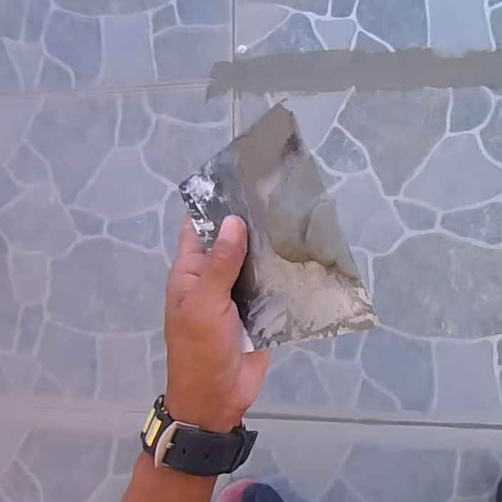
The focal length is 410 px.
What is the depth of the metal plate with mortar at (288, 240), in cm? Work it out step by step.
Endpoints: (269, 108), (369, 329)
True size ≈ 14.7 cm
Apparent size = √((369 − 269)² + (329 − 108)²) = 243 px
Distance = focal length × true size ÷ apparent size = 410 × 14.7 ÷ 243 = 24.8 cm
